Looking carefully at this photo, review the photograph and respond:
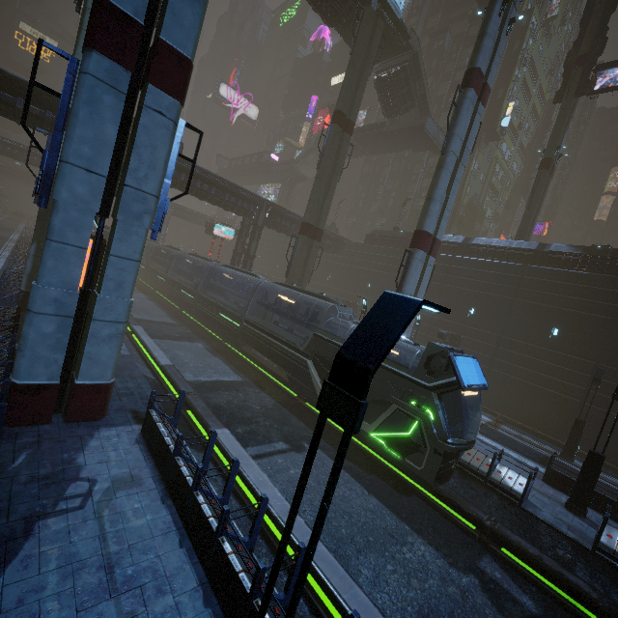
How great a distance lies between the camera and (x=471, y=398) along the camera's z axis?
86.3ft

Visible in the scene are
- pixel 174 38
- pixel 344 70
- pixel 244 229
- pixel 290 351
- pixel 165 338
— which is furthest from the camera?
pixel 344 70

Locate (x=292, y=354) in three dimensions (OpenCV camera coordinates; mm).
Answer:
(-907, 2463, 16594)

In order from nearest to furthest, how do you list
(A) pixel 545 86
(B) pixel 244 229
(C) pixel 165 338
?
(C) pixel 165 338
(B) pixel 244 229
(A) pixel 545 86

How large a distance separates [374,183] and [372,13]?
28.4m

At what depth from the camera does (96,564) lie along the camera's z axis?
519cm

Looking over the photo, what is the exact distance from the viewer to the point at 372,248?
3609cm

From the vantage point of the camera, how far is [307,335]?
19.6 m

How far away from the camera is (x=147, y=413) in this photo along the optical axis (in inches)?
351

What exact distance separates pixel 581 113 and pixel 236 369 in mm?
78982

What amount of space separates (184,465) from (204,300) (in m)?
19.8

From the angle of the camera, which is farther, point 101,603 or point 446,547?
point 446,547

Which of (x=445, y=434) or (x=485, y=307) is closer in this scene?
(x=445, y=434)

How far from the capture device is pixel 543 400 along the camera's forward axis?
899 inches

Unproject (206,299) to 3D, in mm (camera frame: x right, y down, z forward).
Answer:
(-8398, -749, 25234)

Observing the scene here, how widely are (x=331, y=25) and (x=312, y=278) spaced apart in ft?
85.7

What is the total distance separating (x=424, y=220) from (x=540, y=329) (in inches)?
567

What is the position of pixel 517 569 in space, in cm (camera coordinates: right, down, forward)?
(633, 792, 941)

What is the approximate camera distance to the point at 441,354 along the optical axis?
11.7m

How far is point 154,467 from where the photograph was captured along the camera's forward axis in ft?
25.4

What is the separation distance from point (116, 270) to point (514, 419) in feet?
91.2

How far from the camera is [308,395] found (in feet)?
52.1

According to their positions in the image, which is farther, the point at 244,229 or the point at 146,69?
the point at 244,229
